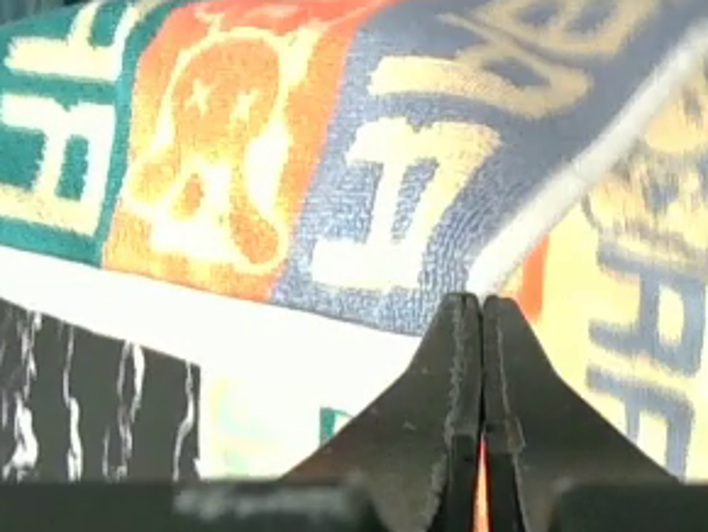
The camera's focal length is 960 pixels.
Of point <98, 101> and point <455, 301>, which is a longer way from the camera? point <98, 101>
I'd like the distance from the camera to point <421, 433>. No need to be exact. ~9 centimeters
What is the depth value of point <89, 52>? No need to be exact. ~25 centimeters
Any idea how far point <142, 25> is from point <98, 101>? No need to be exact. ~2 centimeters
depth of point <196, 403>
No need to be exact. ~47 centimeters
